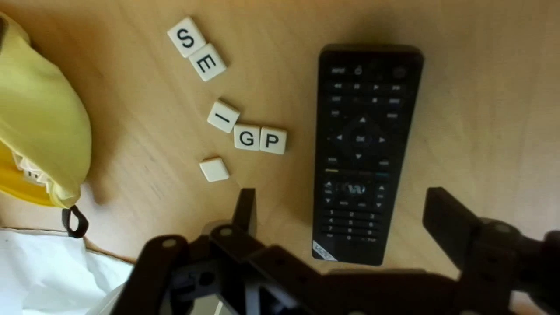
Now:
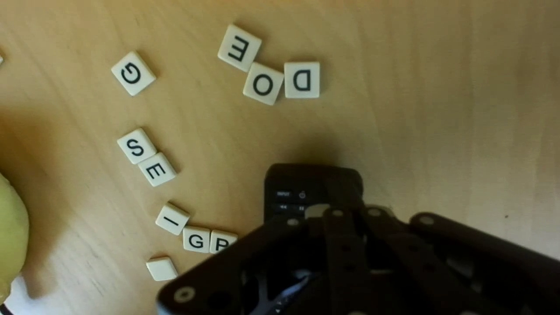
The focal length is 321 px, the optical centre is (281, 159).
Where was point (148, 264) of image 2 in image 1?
[201, 165]
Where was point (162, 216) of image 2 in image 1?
[214, 113]
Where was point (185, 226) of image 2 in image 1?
[236, 123]
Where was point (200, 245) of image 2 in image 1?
[251, 142]
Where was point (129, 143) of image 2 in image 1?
[180, 34]
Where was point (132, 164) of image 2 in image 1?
[183, 57]
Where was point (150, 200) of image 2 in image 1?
[201, 97]
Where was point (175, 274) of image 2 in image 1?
[226, 175]
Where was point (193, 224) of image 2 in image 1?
[243, 122]
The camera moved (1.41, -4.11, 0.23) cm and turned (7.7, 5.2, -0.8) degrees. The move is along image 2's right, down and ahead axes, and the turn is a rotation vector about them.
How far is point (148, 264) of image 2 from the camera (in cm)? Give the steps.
Same point in image 1: (201, 165)
Lens distortion: small
Corrected for the turn = (201, 165) rotated by (-7.7, -5.2, 0.8) degrees = (168, 208)
Parallax in y = 208 − 264 = -56 px
Pixels from centre = 208 − 159 = 49 px
Depth = (focal length × move down − pixels from centre × move ahead) ÷ parallax = (321 × (-4.11) − 49 × 0.23) ÷ (-56) = (-1319.31 − 11.27) ÷ (-56) = -1330.58 ÷ (-56) = 23.8 cm
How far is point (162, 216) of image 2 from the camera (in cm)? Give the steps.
Same point in image 1: (214, 113)
Lens distortion: small
Corrected for the turn = (214, 113) rotated by (-7.7, -5.2, 0.8) degrees = (184, 155)
Parallax in y = 155 − 216 = -61 px
Pixels from centre = 155 − 159 = -4 px
Depth = (focal length × move down − pixels from centre × move ahead) ÷ parallax = (321 × (-4.11) − (-4) × 0.23) ÷ (-61) = (-1319.31 − (-0.92)) ÷ (-61) = -1318.39 ÷ (-61) = 21.6 cm
